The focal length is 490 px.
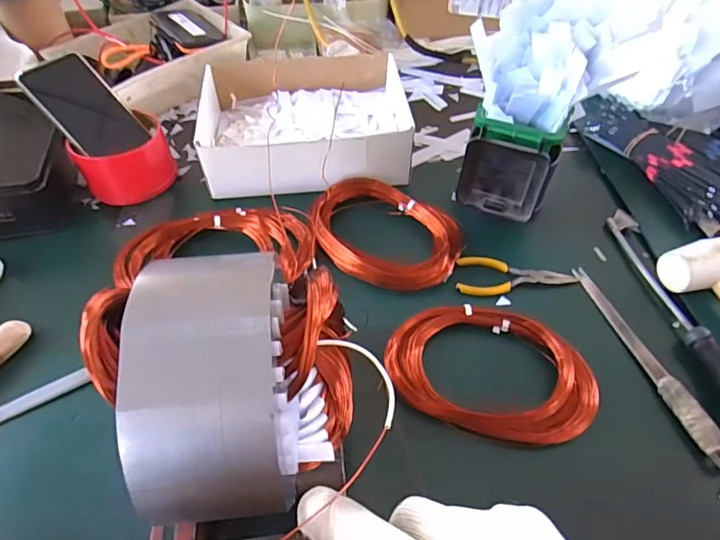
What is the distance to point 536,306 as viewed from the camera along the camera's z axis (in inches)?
19.03

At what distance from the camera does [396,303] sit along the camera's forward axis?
496 mm

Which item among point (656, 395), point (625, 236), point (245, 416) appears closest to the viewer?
point (245, 416)

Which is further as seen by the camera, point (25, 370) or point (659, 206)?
point (659, 206)

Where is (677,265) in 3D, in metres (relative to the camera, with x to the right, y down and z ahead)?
(0.308, -0.005, 0.473)

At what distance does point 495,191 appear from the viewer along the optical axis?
530 millimetres

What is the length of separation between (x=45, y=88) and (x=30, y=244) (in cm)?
18.4

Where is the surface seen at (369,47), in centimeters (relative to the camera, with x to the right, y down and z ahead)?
(1.6, -34.8, 76.4)

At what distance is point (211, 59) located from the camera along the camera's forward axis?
0.70 meters

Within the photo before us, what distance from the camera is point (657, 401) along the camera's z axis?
0.42 metres

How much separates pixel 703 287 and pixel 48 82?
73.8cm

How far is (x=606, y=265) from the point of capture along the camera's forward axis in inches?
20.84

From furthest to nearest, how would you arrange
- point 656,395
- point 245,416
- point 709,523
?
point 656,395 → point 709,523 → point 245,416

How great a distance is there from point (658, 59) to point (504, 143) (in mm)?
314

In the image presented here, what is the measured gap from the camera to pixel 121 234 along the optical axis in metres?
0.56

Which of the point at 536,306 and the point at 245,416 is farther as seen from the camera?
the point at 536,306

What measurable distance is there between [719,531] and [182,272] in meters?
0.43

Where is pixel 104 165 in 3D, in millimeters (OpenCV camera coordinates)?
(-284, -116, 543)

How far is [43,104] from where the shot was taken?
56.6cm

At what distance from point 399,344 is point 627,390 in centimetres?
20.3

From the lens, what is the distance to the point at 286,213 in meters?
0.54

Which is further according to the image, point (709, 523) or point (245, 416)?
point (709, 523)

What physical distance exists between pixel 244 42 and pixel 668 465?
0.73 metres
